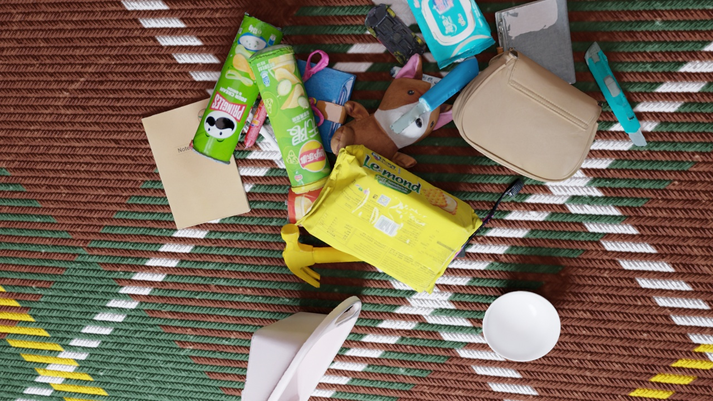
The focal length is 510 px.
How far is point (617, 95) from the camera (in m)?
0.768
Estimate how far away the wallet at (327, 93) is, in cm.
83.8
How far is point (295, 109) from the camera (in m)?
0.748
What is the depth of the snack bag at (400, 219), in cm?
76.2
